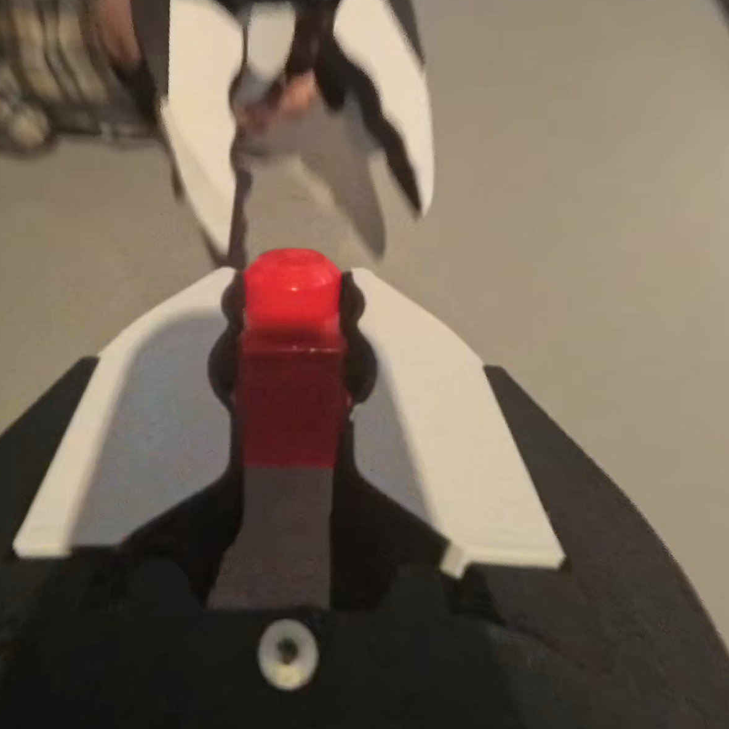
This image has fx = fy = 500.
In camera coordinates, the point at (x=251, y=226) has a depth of 11.1 inches.
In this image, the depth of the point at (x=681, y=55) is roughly 14.2 inches.
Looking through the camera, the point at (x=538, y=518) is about 2.9 inches away.
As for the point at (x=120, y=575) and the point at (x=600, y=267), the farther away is the point at (x=600, y=267).
